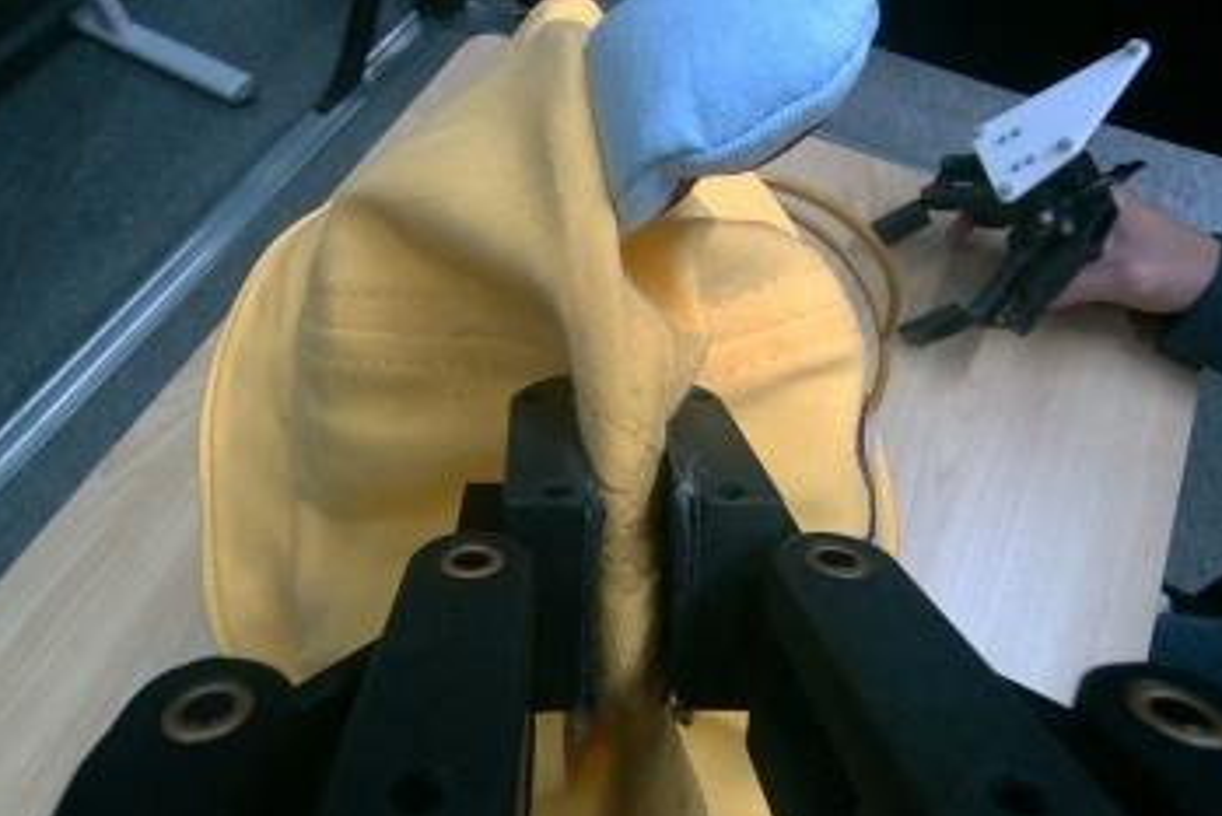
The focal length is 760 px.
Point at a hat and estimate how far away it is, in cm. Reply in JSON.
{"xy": [723, 75], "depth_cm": 8.2}
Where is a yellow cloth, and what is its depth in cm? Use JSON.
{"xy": [460, 285], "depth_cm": 12.1}
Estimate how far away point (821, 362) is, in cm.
14.2
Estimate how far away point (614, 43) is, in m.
0.091
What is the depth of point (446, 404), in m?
0.134
